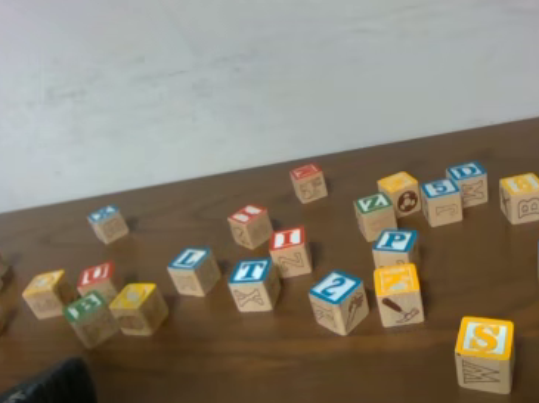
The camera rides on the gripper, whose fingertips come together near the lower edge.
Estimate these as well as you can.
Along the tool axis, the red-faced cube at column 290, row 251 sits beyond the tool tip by 28.3 centimetres.
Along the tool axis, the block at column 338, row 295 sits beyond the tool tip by 20.9 centimetres.
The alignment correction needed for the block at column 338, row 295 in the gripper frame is 0.5 centimetres right and 11.3 centimetres down.
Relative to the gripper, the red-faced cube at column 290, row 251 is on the left.
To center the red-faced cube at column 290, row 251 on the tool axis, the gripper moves 3.4 centimetres left and 11.7 centimetres down.
